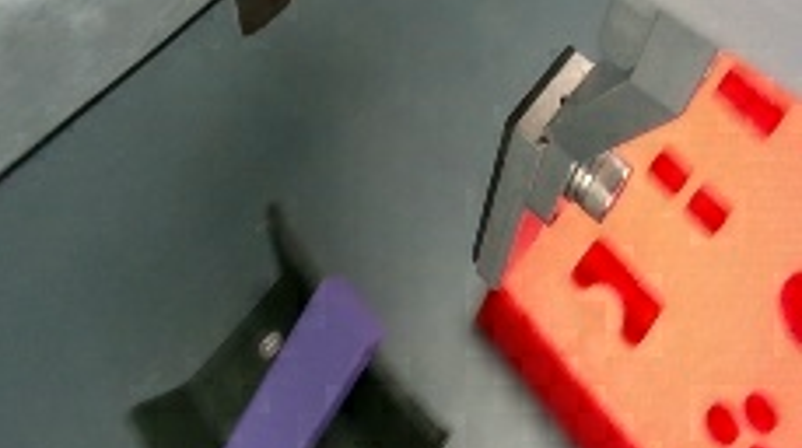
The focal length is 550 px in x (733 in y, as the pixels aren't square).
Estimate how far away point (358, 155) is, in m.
0.372
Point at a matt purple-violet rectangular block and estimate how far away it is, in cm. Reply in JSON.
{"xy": [337, 337], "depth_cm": 24.9}
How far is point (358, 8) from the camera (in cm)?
41.8
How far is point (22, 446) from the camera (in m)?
0.308
